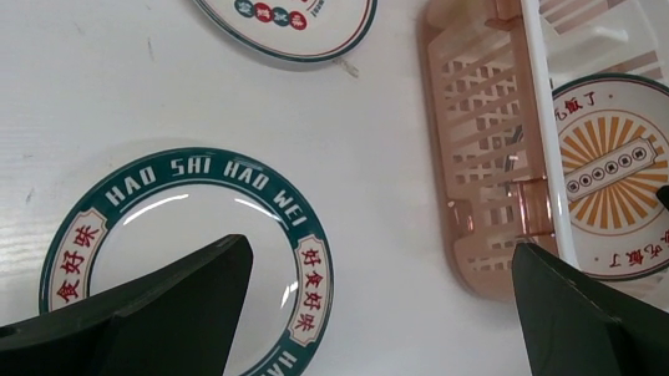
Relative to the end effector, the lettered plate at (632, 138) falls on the right.
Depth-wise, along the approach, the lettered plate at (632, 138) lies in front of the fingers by 0.247m.
